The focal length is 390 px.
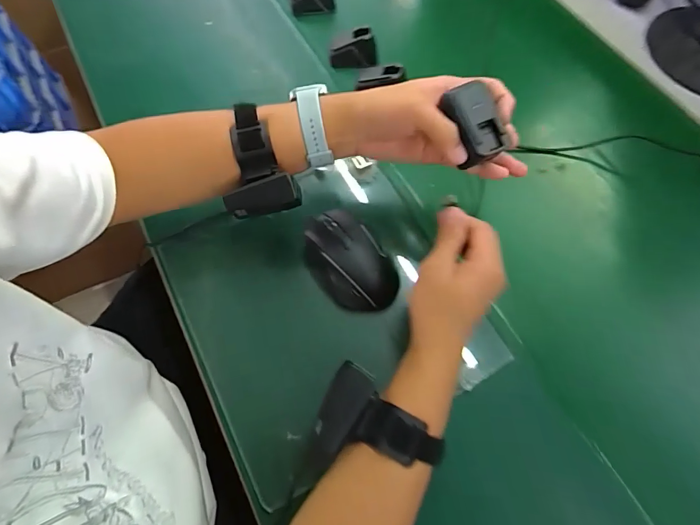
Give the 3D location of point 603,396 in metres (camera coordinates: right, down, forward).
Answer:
(0.504, 0.267, 0.775)

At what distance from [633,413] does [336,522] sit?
697 mm

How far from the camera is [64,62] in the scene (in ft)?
3.443

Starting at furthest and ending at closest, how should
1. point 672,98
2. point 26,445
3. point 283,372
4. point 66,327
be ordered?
1. point 672,98
2. point 283,372
3. point 66,327
4. point 26,445

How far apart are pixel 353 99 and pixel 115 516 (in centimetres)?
38.6

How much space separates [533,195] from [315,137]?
299 millimetres

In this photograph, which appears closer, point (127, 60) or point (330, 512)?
point (330, 512)

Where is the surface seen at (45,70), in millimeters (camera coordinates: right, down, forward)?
(-717, -451, 916)

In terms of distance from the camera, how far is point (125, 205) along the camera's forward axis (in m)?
0.373

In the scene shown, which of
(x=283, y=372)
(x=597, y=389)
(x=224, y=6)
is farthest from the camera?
(x=597, y=389)

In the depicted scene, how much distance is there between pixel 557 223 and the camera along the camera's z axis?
494mm

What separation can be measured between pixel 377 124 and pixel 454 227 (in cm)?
11.3

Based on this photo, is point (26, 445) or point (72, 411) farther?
point (72, 411)

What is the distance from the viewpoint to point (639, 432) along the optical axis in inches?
27.64

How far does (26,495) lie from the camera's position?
0.853ft

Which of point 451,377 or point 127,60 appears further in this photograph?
point 127,60

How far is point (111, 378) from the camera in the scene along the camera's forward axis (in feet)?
1.224

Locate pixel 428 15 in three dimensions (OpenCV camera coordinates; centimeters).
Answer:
(13.1, -41.3, 65.2)

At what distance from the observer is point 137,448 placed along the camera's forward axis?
35.7 centimetres

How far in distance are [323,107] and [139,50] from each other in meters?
0.390

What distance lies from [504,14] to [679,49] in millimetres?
247

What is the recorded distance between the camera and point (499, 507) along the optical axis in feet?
1.909

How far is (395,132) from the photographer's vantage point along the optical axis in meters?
0.343
